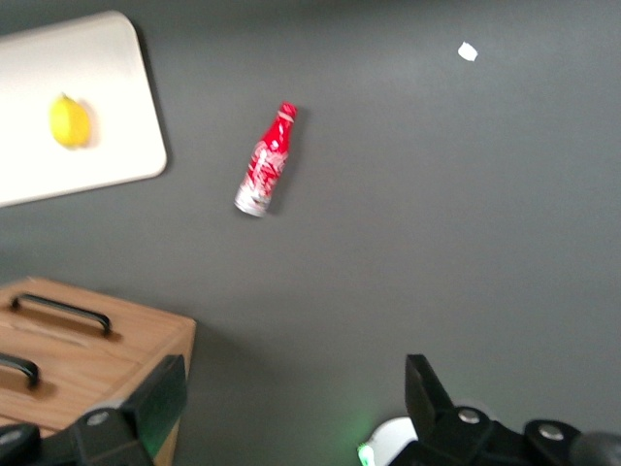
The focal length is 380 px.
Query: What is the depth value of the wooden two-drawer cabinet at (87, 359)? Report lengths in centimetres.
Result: Around 52.1 centimetres.
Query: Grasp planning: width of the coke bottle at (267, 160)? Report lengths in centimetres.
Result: Around 5.3 centimetres.
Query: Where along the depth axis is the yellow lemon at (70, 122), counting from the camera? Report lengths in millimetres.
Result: Around 619 millimetres.
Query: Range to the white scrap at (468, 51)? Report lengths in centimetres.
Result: Around 59.8 centimetres.
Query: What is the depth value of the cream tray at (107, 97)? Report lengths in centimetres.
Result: Around 64.9 centimetres.
